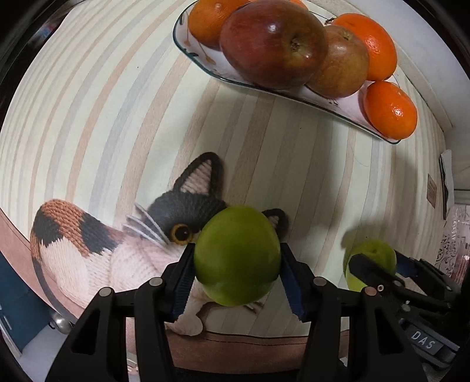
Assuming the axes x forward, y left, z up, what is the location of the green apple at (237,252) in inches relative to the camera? (3.5, 0.0, -1.1)
